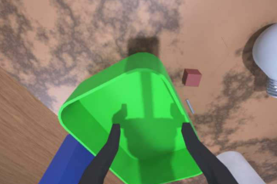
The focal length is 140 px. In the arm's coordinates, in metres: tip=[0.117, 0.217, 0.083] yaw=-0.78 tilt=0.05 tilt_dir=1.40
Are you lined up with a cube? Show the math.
Cube: at (191, 77)
Where the gripper would land: (148, 90)
Gap right in the image ≈ 0.055 m
Gap up in the image ≈ 0.029 m
Image right, in the arm's axes = (cos(yaw), sin(yaw)) = (cos(-0.78), sin(-0.78)) = (0.711, -0.703)
Image up, in the arm's axes = (-sin(yaw), cos(yaw)) = (0.703, 0.711)
Move = gap right × image right + gap up × image up = 0.055 × (0.711, -0.703) + 0.029 × (0.703, 0.711) = (0.059, -0.018) m
New position = tip + move = (0.117, 0.217) + (0.059, -0.018) = (0.176, 0.199) m
Length of the move = √(0.059² + (-0.018)²) = 0.062 m
Lined up (within 0.02 m)? 0.062 ≥ 0.02, so no
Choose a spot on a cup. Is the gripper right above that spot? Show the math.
Cup: at (242, 171)
Where the gripper would land: (148, 90)
Gap right in the image ≈ 0.164 m
Gap up in the image ≈ -0.142 m
Image right, in the arm's axes = (cos(yaw), sin(yaw)) = (cos(-0.78), sin(-0.78)) = (0.711, -0.703)
Image up, in the arm's axes = (-sin(yaw), cos(yaw)) = (0.703, 0.711)
Move = gap right × image right + gap up × image up = 0.164 × (0.711, -0.703) + (-0.142) × (0.703, 0.711) = (0.017, -0.216) m
New position = tip + move = (0.117, 0.217) + (0.017, -0.216) = (0.134, 0.001) m
Length of the move = √(0.017² + (-0.216)²) = 0.217 m
Lined up (within 0.02 m)? 0.217 ≥ 0.02, so no
